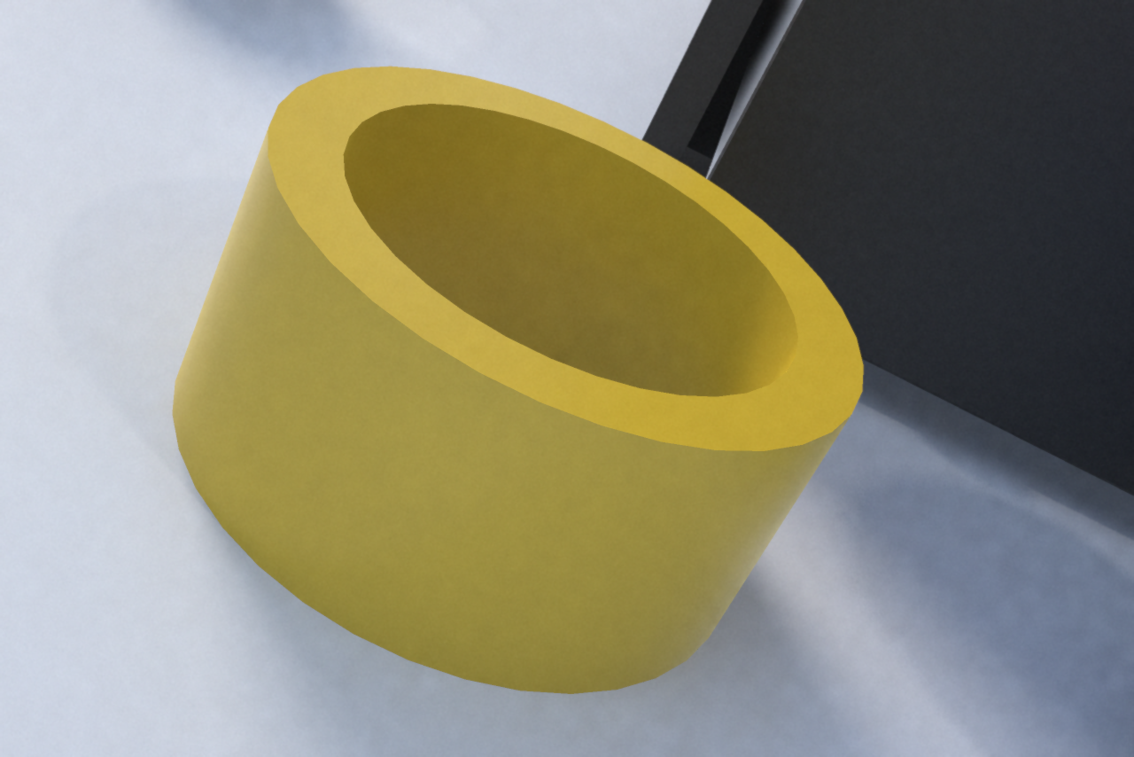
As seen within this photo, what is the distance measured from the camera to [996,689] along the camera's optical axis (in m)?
0.290

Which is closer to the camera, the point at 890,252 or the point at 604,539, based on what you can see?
the point at 604,539

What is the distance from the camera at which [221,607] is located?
226 mm

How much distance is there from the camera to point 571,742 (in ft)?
0.767

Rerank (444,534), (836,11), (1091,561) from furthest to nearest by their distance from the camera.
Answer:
(1091,561), (836,11), (444,534)

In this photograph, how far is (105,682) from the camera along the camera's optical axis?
0.207 metres

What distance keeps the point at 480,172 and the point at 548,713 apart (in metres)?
0.098

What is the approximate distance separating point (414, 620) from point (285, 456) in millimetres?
29

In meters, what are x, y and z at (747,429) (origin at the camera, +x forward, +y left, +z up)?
(0.226, -0.025, -0.007)

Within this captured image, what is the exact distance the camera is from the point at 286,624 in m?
0.229

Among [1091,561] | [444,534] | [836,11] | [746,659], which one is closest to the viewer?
[444,534]

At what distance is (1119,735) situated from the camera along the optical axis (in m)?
0.295

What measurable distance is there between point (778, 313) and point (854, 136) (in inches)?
2.86

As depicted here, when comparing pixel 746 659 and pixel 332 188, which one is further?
pixel 746 659

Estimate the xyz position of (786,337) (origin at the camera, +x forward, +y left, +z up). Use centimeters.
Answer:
(26.2, -3.5, 0.7)

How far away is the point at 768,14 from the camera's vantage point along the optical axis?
51.1cm

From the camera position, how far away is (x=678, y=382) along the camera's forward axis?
29.0 centimetres

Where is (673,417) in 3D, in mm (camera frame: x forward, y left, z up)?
(220, -14, -5)

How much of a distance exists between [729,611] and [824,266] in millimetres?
93

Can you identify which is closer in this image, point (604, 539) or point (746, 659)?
point (604, 539)

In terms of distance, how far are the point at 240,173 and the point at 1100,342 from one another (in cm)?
17.8

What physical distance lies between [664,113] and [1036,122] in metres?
0.111

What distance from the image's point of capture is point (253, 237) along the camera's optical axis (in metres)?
0.232
